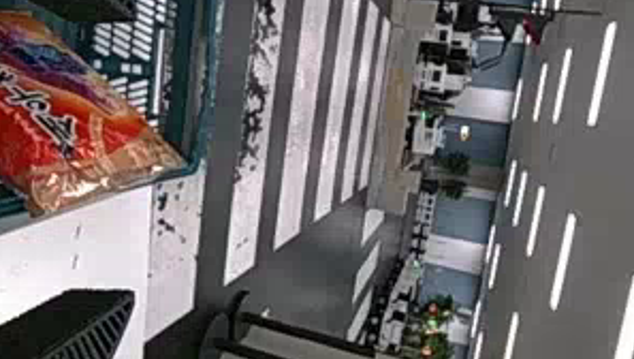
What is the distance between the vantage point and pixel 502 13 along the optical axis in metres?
5.75

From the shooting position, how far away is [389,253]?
10.63 m

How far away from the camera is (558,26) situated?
8.88m

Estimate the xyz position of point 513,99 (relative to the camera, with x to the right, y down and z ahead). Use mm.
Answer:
(5478, -2250, 12878)

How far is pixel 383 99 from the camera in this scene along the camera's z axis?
21.681 ft

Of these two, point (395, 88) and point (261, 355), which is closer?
point (261, 355)

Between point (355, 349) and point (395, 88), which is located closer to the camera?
point (355, 349)

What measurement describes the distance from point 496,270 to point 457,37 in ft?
18.46

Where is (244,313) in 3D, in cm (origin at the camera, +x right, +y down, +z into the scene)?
(-46.5, 85.0, 299.3)

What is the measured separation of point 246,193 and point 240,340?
3.235 ft

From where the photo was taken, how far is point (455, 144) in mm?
13526

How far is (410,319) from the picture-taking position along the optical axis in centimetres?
1000.1

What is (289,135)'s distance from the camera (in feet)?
10.74

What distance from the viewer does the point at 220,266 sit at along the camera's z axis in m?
2.63

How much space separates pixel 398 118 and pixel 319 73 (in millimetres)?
3522

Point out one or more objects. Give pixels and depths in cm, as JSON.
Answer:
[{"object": "crate", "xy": [208, 63], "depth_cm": 45.4}, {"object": "red bag", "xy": [18, 103], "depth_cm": 28.2}]

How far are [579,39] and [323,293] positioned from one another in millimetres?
5565
